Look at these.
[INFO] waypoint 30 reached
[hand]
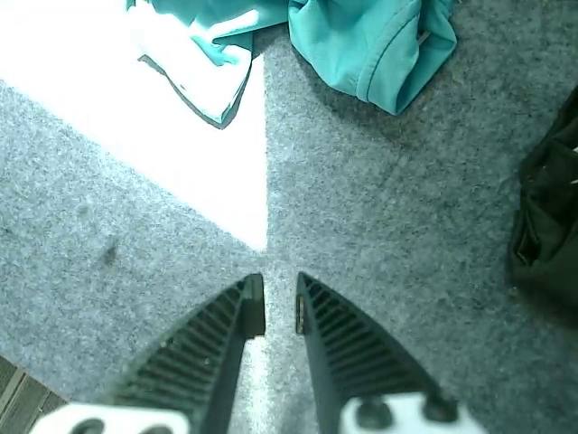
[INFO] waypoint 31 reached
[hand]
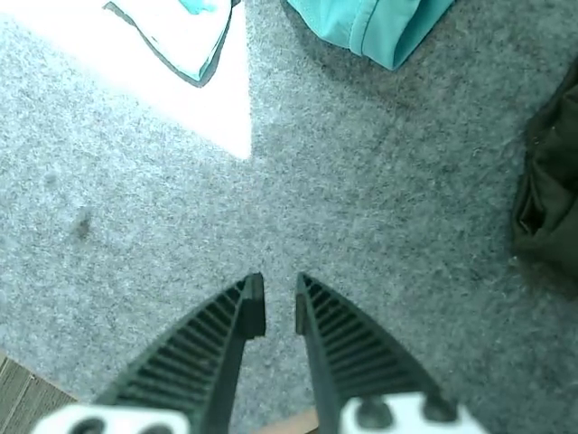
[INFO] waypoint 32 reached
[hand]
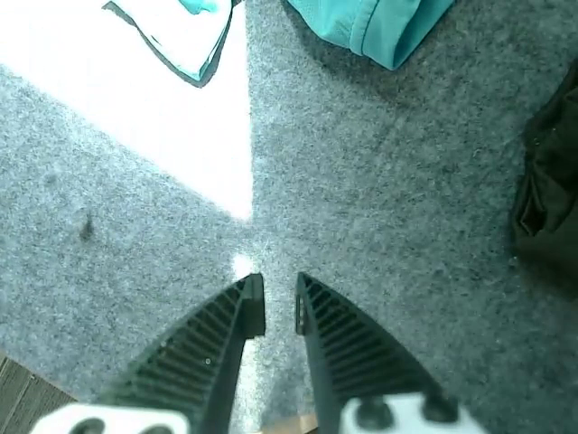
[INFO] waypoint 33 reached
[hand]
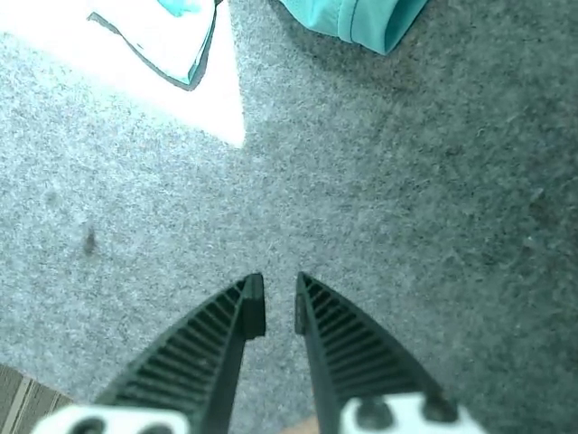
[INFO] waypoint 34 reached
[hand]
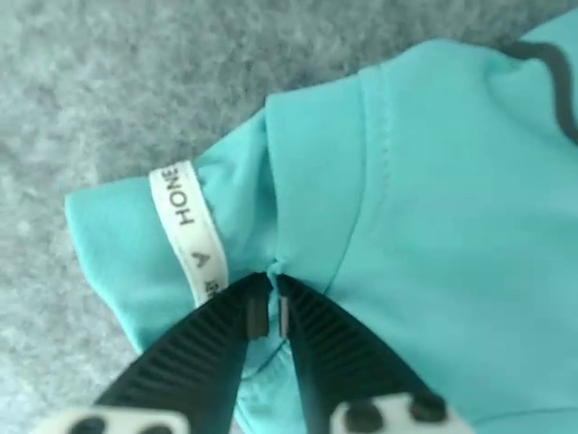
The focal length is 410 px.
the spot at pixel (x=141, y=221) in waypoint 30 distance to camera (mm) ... 282
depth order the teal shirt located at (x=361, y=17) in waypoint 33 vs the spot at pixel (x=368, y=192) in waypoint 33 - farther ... spot at pixel (x=368, y=192) in waypoint 33
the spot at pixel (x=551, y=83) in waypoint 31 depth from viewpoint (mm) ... 232
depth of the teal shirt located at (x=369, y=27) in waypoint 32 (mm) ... 203
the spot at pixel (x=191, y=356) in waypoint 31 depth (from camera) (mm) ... 92
